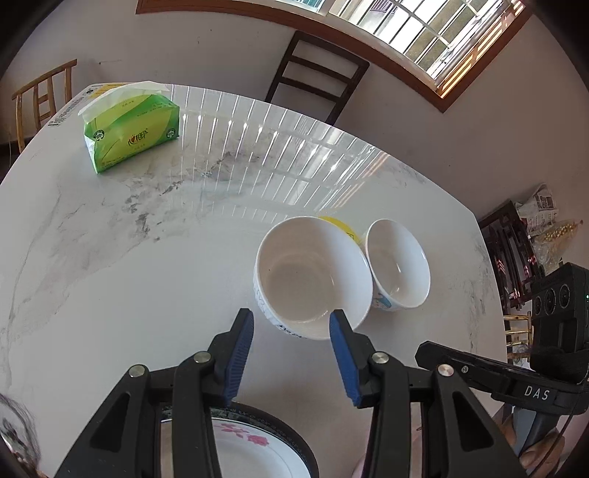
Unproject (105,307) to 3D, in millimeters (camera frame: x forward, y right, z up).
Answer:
(160, -179, -51)

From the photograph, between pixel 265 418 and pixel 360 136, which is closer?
pixel 265 418

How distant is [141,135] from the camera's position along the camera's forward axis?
216 millimetres

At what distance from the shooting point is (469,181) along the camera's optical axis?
1.25 metres

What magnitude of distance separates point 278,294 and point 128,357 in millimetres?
165

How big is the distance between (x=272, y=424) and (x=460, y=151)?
1.62 meters

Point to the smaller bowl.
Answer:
(399, 265)

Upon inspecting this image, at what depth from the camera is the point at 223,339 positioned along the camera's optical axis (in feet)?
0.29

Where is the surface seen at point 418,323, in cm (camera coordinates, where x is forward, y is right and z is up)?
(30.0, 19.9, -10.8)

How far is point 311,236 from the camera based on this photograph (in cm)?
22.7

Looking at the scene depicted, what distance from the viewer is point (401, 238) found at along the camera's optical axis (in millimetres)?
280

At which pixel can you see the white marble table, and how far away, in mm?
(129, 287), 179 mm

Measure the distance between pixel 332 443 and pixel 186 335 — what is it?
0.638 feet

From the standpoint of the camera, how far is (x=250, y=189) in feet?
0.93

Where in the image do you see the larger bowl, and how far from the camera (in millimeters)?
[313, 276], 243 millimeters

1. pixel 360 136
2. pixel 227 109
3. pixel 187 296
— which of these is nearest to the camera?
pixel 187 296

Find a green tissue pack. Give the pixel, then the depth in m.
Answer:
[133,132], 0.202 m

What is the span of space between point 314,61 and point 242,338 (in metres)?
1.03

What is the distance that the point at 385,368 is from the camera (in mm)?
70

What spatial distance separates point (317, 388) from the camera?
207mm

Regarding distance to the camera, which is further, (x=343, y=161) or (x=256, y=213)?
(x=343, y=161)
